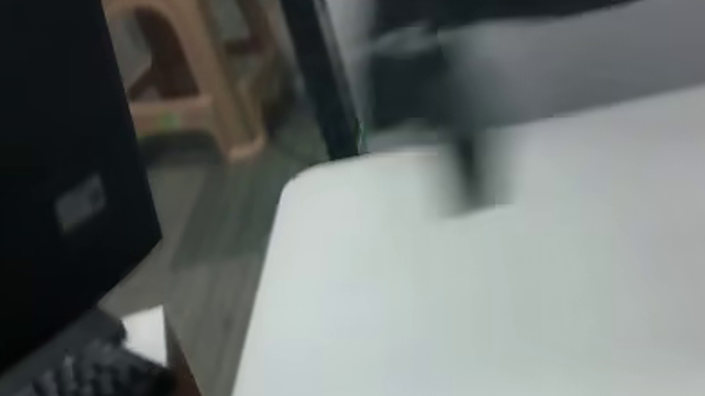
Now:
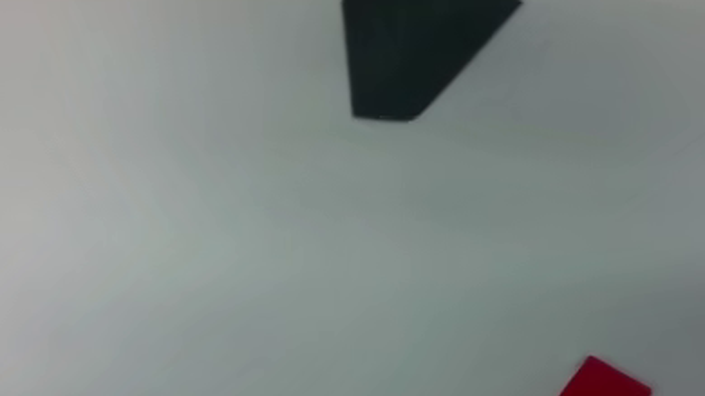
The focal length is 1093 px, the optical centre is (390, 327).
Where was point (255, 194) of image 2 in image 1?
out of view
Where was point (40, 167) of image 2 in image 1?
out of view
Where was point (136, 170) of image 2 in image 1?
out of view
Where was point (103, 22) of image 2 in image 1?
out of view
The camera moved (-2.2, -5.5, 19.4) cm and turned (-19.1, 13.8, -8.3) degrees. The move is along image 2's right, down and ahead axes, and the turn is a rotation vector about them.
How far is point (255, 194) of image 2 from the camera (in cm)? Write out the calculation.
Same point in image 1: out of view, so can't triangulate
Depth ≈ 27.6 cm
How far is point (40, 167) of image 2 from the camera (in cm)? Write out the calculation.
Same point in image 1: out of view, so can't triangulate
Depth ≈ 28.0 cm
